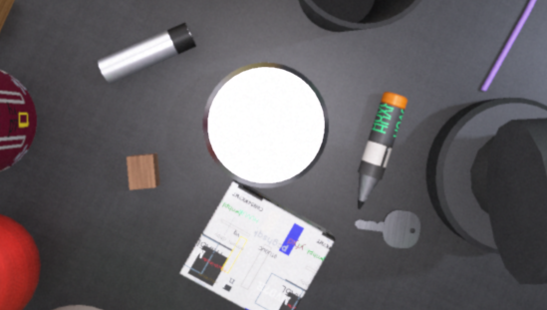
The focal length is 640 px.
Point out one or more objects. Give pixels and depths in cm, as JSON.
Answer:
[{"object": "box", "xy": [258, 254], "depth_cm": 44.2}, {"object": "marker", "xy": [380, 144], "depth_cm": 45.2}]

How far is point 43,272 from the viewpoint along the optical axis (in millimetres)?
469

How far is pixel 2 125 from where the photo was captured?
39.8 cm

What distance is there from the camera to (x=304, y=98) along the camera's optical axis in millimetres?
432

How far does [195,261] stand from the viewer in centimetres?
44.1

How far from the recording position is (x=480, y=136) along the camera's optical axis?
43.6cm

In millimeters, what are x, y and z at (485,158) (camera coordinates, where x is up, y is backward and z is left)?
(-3, -417, -141)

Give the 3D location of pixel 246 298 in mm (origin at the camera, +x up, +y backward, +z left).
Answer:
(-97, -443, 18)

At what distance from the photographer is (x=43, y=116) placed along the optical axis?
46.3 centimetres

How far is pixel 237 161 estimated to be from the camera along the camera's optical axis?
433mm

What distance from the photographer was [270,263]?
442 millimetres
